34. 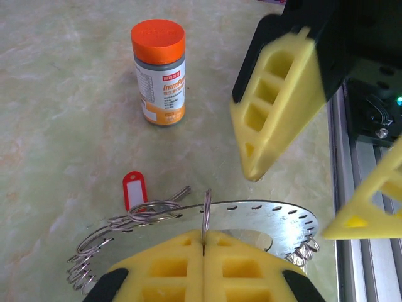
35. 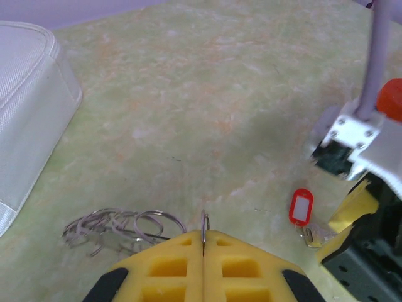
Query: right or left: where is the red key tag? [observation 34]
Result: left
